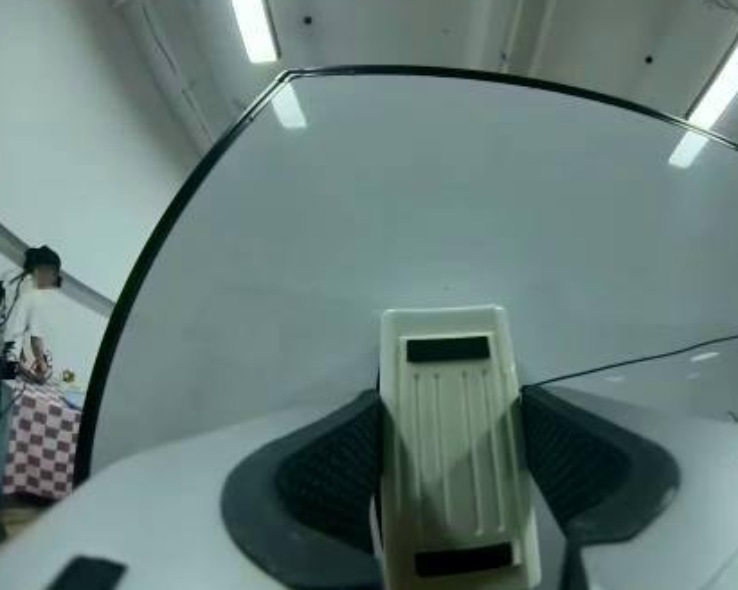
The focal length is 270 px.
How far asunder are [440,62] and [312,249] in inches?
87.34

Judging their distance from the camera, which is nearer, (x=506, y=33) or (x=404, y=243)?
(x=404, y=243)

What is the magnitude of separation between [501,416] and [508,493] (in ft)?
0.094

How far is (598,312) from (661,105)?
3.000 meters

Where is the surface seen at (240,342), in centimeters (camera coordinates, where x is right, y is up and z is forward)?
(-7.4, -2.8, 15.8)

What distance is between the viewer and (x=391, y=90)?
9.46 inches

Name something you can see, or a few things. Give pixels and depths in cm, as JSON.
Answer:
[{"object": "eraser", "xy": [445, 429], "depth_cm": 9.1}]

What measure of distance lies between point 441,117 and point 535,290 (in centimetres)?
17.9

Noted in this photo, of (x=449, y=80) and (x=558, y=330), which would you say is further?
(x=449, y=80)

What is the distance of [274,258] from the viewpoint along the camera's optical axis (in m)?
0.176

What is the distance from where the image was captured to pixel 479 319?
97 millimetres

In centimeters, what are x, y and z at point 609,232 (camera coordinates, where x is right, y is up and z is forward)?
(15.8, 3.9, 13.2)

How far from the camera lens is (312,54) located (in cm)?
165.1

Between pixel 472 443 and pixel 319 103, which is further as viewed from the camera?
pixel 319 103

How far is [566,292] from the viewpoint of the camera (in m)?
0.126

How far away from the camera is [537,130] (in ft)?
0.595

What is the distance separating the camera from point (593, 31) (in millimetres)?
922

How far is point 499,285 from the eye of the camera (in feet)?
0.449
